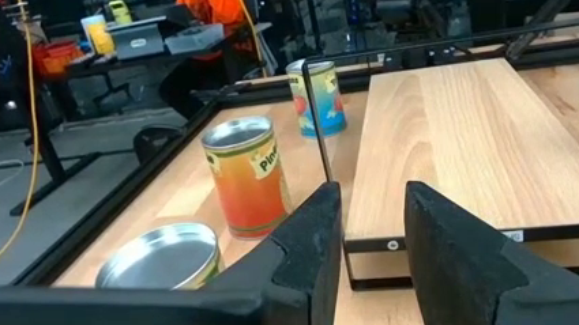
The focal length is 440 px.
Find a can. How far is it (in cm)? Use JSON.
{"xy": [239, 143], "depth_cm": 40.2}
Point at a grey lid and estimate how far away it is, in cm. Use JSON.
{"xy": [164, 260], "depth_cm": 26.0}
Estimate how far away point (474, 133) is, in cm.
43.6
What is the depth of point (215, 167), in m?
0.39
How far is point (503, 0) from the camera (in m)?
1.03
